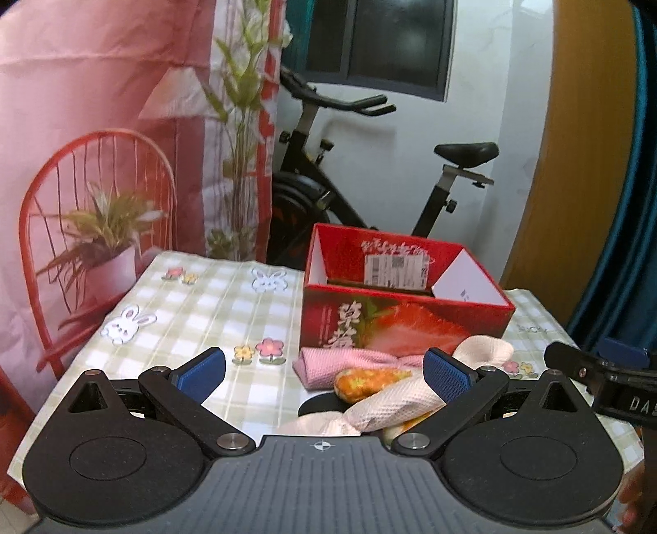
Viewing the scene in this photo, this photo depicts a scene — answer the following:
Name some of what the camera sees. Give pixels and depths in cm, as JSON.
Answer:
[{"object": "red strawberry box", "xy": [405, 325], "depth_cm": 39.9}]

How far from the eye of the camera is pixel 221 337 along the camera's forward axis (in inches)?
18.02

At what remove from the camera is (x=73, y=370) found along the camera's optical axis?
330 mm

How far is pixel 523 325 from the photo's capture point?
22.49 inches

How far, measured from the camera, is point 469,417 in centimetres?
6.7

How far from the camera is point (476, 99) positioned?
1089 millimetres

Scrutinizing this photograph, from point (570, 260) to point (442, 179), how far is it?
0.557 meters

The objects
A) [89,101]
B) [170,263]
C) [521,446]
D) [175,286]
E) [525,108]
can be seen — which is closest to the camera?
[521,446]

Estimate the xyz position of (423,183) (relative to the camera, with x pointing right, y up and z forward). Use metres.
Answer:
(0.456, 0.441, 1.336)

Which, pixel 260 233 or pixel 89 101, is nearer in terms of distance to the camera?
pixel 89 101

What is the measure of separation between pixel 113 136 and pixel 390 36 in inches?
55.00

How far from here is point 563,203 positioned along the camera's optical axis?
0.661m

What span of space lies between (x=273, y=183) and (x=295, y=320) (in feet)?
2.794

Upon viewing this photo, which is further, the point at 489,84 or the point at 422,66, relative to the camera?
the point at 422,66

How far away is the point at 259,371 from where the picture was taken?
411mm

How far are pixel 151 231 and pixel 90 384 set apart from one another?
642mm

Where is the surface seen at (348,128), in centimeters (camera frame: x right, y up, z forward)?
(11.0, 70.2, 132.1)

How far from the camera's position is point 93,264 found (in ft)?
1.530
